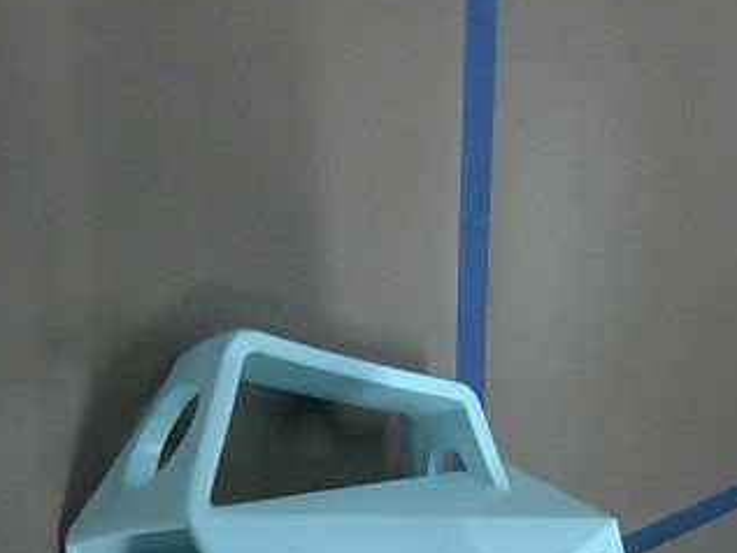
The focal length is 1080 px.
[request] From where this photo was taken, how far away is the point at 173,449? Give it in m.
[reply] Around 0.21 meters.
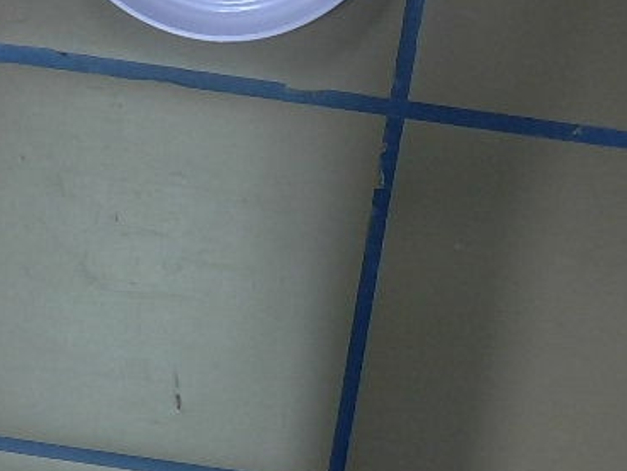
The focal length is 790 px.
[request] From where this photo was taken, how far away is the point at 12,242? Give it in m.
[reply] Around 0.46 meters.
